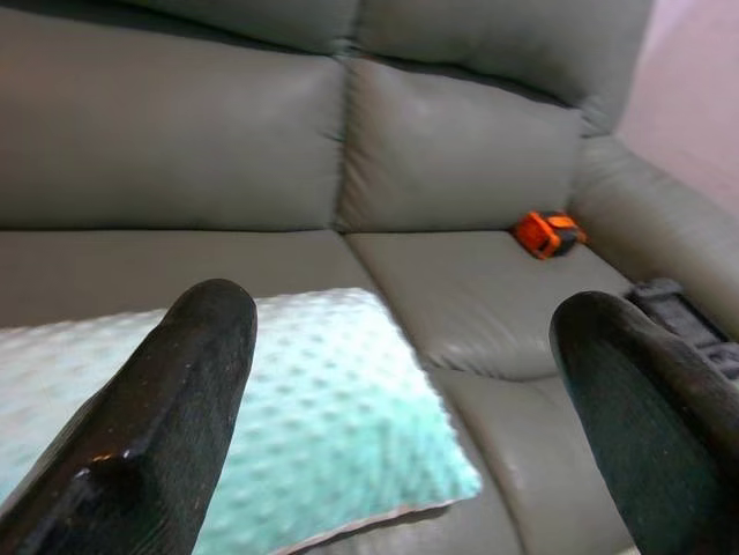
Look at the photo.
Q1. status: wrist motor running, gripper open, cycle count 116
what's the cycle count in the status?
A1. 116 cycles

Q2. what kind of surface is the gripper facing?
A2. It's facing a grey, leather-look sofa.

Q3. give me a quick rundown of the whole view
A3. A grey sofa with seat and back cushions fills most of the view, with a white and teal dimpled item lying on the left. A small orange and black object sits near the back right corner, and a dark object is by the armrest. Two dark gripper fingers stick in from the bottom corners.

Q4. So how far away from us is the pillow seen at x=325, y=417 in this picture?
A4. The camera is 0.368 m from the pillow seen at x=325, y=417.

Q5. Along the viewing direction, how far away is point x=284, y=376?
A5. Close to 0.377 m.

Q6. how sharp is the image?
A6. Soft and somewhat blurry

